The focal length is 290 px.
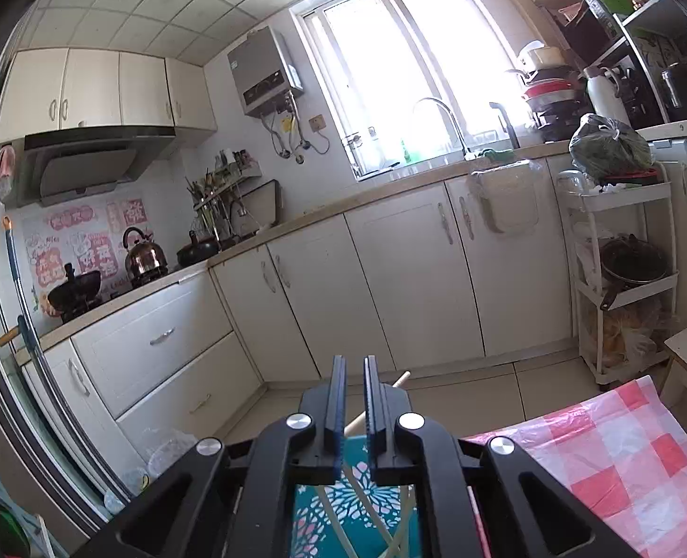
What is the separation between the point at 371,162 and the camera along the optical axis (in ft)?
4.923

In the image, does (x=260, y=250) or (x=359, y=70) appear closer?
(x=260, y=250)

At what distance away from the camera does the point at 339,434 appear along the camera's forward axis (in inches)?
2.87

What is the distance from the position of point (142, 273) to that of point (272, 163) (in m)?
0.979

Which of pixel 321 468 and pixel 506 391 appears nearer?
pixel 321 468

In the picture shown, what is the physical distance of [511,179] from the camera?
663 mm

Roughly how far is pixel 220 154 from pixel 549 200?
1830mm

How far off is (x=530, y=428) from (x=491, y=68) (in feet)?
5.475

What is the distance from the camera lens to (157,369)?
3.074 feet

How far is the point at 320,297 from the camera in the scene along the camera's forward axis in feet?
3.811

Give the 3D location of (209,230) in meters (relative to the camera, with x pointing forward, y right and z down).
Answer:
(1.710, -0.864, -0.318)

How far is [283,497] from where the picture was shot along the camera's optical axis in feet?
0.158

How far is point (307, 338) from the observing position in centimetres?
125.3

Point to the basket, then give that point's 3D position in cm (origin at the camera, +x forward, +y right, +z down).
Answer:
[308,520], at (15.8, -2.9, 17.8)

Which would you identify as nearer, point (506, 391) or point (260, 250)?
point (506, 391)

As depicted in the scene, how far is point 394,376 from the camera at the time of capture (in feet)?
3.816

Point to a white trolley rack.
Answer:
(635, 292)

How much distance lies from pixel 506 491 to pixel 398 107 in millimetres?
1657

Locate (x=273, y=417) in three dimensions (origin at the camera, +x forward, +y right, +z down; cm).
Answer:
(121.4, -33.4, 64.1)
